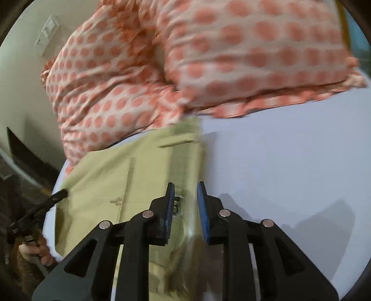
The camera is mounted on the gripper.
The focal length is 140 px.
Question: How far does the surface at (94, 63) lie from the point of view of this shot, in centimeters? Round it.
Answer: 26 cm

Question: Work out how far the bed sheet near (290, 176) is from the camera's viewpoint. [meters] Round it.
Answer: 0.12 m

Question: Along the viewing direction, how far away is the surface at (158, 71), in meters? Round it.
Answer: 0.36 m

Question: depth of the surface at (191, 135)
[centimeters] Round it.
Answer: 18 cm

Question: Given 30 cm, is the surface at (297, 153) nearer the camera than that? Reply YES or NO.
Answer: YES

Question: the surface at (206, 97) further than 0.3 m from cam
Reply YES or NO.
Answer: NO

